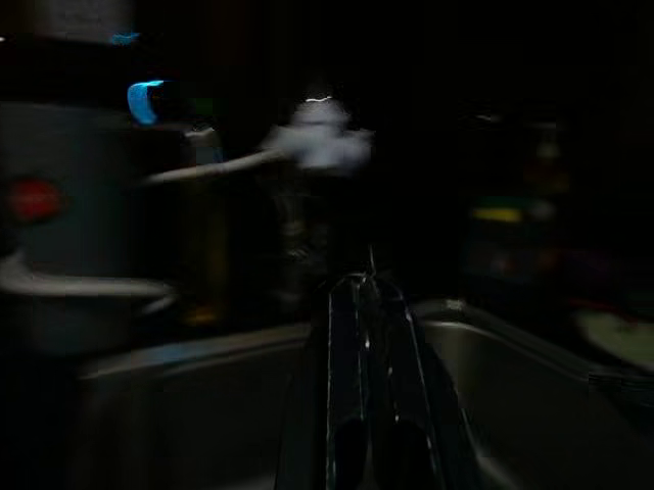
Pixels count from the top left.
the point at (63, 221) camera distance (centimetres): 38.4
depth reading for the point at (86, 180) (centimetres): 38.7
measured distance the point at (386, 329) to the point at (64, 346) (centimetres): 43.6
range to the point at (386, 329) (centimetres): 8.3
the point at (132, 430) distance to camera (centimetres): 41.2
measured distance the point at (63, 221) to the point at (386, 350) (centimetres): 40.1
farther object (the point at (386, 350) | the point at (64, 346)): point at (64, 346)
